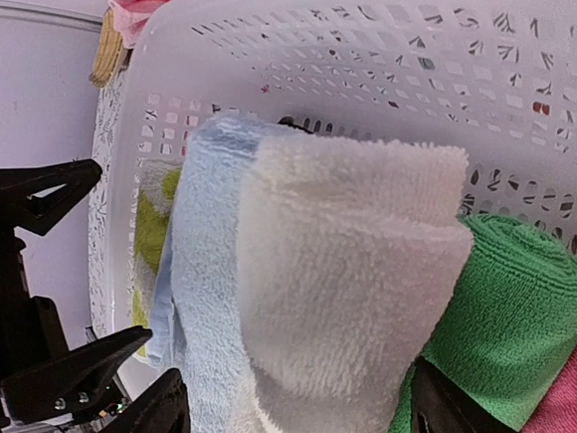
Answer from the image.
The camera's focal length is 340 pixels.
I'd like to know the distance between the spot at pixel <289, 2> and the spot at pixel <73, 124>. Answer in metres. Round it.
0.70
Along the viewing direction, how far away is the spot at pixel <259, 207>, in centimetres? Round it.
8
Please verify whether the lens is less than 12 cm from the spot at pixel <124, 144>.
No
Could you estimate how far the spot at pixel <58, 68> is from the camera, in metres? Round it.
0.55
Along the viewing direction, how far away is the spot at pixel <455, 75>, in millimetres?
106
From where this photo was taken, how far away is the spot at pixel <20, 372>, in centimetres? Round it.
11
